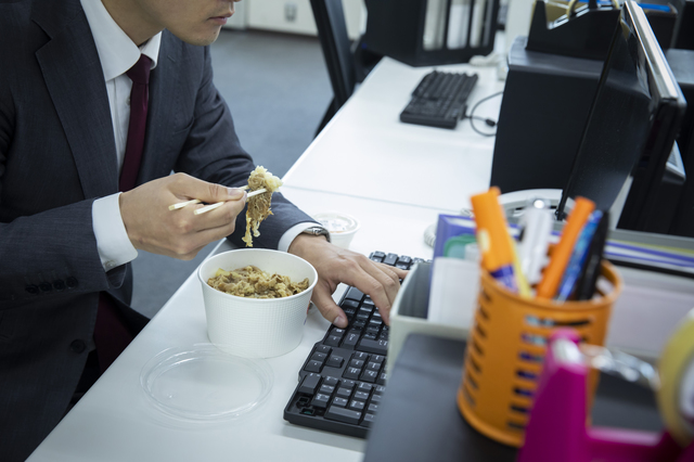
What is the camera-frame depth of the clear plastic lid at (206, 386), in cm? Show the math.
Edge pixels: (140, 381), (273, 381)
True size across the view ≈ 17.0 cm
Apparent size = 273 − 140 = 133 px
Focal length ≈ 610 px
Distance from the camera = focal length × true size ÷ apparent size = 610 × 17.0 ÷ 133 = 78.0 cm
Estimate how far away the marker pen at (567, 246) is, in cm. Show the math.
Edge pixels: (587, 198), (543, 298)
True size across the view ≈ 7.2 cm
Apparent size = √((587 − 543)² + (298 − 198)²) = 109 px
Distance from the camera = focal length × true size ÷ apparent size = 610 × 7.2 ÷ 109 = 40.3 cm
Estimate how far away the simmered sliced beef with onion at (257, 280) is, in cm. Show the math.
Edge pixels: (209, 278), (306, 289)
True size across the view ≈ 14.1 cm
Apparent size = √((306 − 209)² + (289 − 278)²) = 98 px
Distance from the camera = focal length × true size ÷ apparent size = 610 × 14.1 ÷ 98 = 87.8 cm
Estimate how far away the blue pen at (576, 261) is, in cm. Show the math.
Edge pixels: (596, 209), (561, 301)
True size across the view ≈ 6.6 cm
Apparent size = √((596 − 561)² + (301 − 209)²) = 98 px
Distance from the camera = focal length × true size ÷ apparent size = 610 × 6.6 ÷ 98 = 41.1 cm
